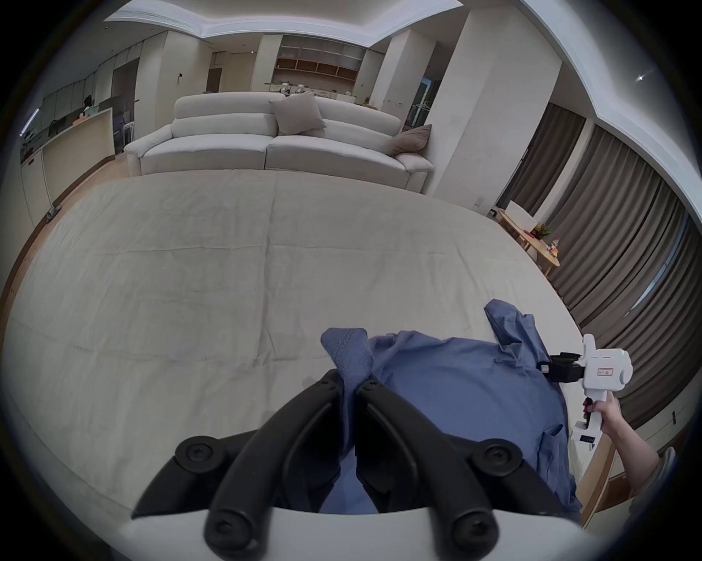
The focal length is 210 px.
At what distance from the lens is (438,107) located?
1329mm

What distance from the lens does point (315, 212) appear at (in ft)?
1.509

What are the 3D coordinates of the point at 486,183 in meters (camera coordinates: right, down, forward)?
(1.255, -0.917, 1.525)

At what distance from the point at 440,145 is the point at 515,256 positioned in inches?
50.30

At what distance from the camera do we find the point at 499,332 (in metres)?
0.338

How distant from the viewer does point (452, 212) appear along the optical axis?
75.4cm

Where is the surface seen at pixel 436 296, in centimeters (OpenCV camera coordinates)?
(16.1, 2.8, 37.1)

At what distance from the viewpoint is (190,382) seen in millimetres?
168

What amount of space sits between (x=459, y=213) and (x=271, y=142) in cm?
139.0

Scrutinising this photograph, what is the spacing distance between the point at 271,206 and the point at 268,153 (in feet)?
3.984

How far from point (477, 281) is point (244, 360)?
50.7 centimetres

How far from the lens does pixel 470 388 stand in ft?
0.699

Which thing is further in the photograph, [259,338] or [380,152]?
[380,152]

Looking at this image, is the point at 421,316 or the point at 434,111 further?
the point at 434,111

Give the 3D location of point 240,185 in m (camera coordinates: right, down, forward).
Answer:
(-0.302, -0.264, 0.478)

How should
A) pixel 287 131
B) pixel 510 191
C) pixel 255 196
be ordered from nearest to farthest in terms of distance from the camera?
pixel 255 196, pixel 287 131, pixel 510 191

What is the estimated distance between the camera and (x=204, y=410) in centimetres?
15.4

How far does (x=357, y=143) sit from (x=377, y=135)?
240mm

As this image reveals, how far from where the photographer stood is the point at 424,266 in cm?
42.4

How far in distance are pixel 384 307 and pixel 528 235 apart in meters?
1.867

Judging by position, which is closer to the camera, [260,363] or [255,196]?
[260,363]

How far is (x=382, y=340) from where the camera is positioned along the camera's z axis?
0.266 meters

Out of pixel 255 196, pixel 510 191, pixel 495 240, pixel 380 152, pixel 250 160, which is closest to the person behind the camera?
pixel 255 196
